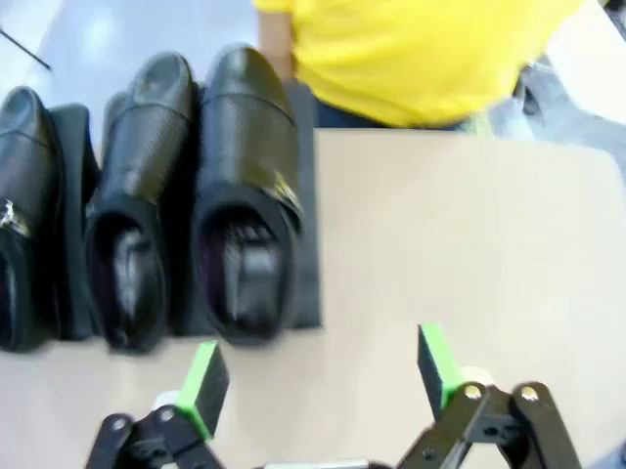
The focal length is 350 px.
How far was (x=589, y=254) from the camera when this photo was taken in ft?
1.55

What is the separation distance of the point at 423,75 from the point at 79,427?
0.61 metres

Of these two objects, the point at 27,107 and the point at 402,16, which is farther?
the point at 402,16

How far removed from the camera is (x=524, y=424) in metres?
0.08

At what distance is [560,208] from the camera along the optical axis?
0.48 metres

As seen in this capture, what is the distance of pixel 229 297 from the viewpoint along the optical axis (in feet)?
0.80

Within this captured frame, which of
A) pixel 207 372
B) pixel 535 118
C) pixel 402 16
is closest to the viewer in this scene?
pixel 207 372

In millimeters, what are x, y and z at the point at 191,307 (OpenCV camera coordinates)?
(-115, 61, 310)

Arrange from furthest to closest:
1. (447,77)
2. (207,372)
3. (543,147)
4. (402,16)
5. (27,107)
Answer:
1. (543,147)
2. (447,77)
3. (402,16)
4. (27,107)
5. (207,372)

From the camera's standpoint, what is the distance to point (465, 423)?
0.251 feet

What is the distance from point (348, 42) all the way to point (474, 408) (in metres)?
0.41

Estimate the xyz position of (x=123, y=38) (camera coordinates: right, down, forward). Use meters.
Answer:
(-0.999, -1.052, 1.441)

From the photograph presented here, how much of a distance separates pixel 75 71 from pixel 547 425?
2.04 metres

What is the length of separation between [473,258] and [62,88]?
189.9 cm

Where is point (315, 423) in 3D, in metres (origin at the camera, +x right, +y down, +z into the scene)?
(-0.001, 0.205, 0.364)

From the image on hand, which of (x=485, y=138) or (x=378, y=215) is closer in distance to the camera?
(x=378, y=215)

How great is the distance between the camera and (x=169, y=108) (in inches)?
10.43

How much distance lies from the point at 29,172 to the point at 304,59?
13.95 inches

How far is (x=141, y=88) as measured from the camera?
0.26 m

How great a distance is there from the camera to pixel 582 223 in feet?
1.58

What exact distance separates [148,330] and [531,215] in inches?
20.27

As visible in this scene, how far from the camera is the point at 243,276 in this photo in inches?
9.76

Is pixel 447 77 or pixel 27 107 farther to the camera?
pixel 447 77
